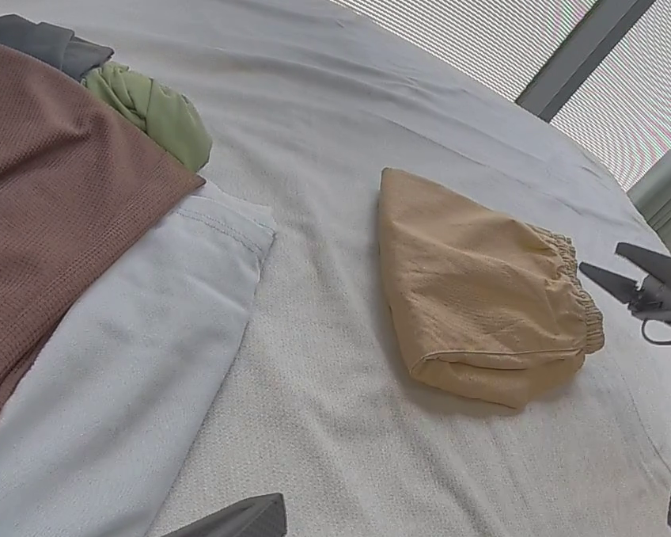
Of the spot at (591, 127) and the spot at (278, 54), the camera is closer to the spot at (278, 54).
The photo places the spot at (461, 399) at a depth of 0.308 meters.
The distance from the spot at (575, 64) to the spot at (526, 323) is 1.347 meters.
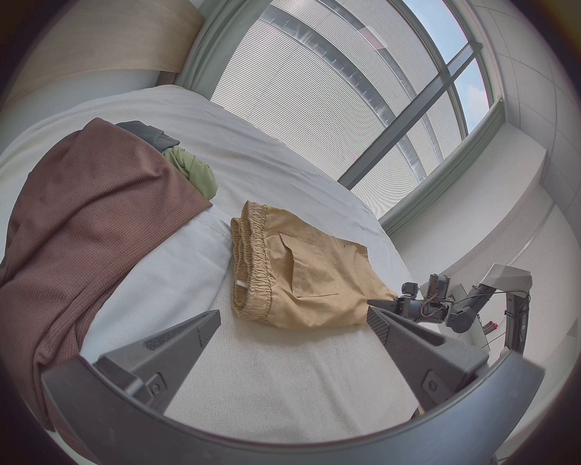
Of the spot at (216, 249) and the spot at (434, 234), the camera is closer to the spot at (216, 249).
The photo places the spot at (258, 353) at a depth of 0.160 meters.
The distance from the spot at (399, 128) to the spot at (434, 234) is 1.310 meters.
